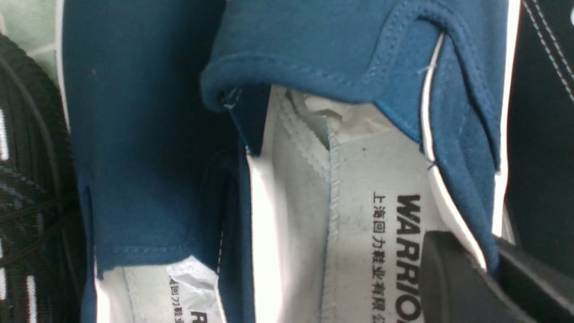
Is the spot at (33, 40) nearer the camera than the spot at (523, 259) is?
=> No.
Estimate the distance that separates the spot at (15, 193) and the spot at (532, 265). Use a full sentence.
=> The spot at (15, 193) and the spot at (532, 265) are 7.5in apart.
So how far away from us is the spot at (489, 253) in this picture? Use a full sentence.
=> The depth of the spot at (489, 253) is 3.6in.
